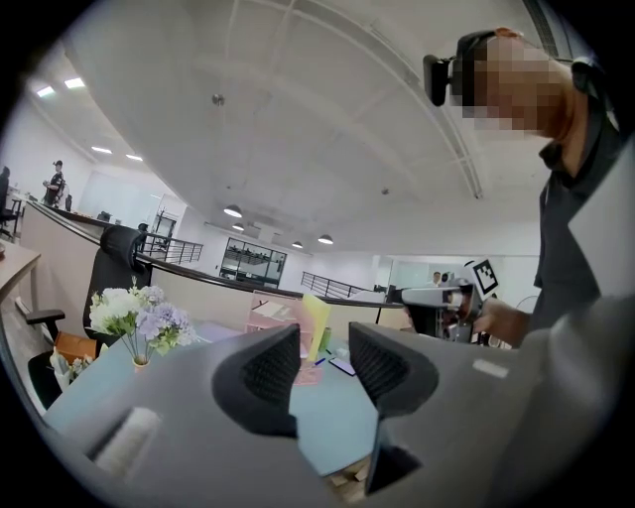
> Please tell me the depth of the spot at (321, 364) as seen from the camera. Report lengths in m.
0.645 m
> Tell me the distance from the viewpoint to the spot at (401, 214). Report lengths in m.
4.106 m
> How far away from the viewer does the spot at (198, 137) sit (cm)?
216.9 cm
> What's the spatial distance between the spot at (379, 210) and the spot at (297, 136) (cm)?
320.9 cm
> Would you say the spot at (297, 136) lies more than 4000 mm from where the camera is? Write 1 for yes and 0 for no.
0
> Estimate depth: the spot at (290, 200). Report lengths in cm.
469.0 cm
